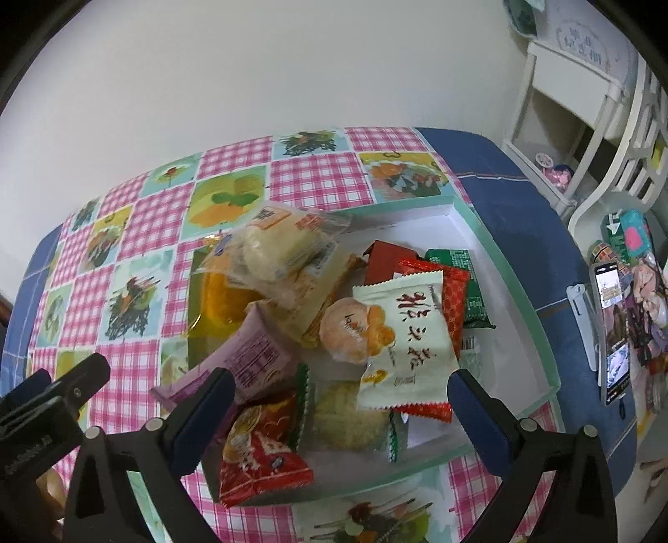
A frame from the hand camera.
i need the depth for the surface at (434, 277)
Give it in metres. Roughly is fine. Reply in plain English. Seen from the camera, the surface at (434, 277) lies at a depth of 0.18 m.
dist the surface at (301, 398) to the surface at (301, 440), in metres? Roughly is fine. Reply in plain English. The 3D distance between the surface at (301, 398) and the surface at (301, 440) comes to 0.03 m.
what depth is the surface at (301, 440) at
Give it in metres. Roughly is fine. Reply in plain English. Along the camera's viewing axis, the surface at (301, 440) is 0.17 m out.
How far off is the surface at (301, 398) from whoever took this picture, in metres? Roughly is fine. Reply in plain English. The range from the camera to the surface at (301, 398) is 0.17 m.
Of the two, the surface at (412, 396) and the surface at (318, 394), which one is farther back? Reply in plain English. In this photo, of the surface at (412, 396) and the surface at (318, 394), the more distant one is the surface at (318, 394).
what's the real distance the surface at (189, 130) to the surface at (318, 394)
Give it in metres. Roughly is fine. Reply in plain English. As the crow flies, the surface at (189, 130) to the surface at (318, 394) is 0.46 m.
